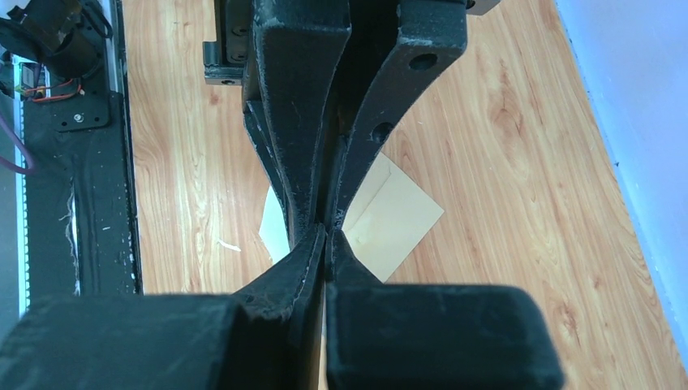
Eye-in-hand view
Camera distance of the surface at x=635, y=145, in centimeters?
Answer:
approximately 52.9 centimeters
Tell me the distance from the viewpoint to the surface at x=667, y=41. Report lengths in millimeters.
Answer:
approximately 466 millimeters
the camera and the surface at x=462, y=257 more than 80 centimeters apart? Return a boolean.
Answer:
false
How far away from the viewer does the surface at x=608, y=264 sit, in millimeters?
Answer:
approximately 509 millimeters
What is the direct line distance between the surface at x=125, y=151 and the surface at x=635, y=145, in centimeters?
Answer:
approximately 74.7 centimeters
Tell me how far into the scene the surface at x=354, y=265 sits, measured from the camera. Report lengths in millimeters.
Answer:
approximately 99 millimeters
